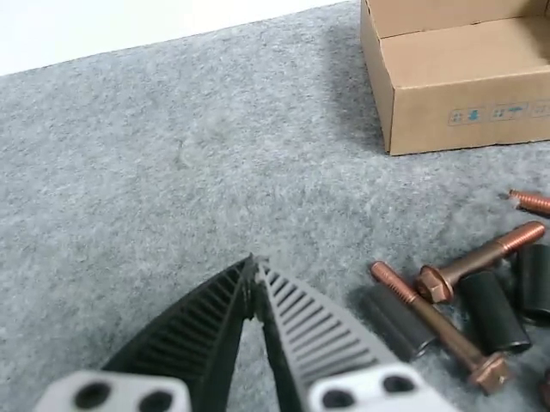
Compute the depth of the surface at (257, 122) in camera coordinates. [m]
0.303 metres
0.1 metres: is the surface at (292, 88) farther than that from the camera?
yep
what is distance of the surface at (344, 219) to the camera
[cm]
22.8 centimetres
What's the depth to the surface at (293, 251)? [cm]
22.2 centimetres
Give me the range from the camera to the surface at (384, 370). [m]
0.079 metres
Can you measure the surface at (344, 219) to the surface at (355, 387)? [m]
0.158 metres
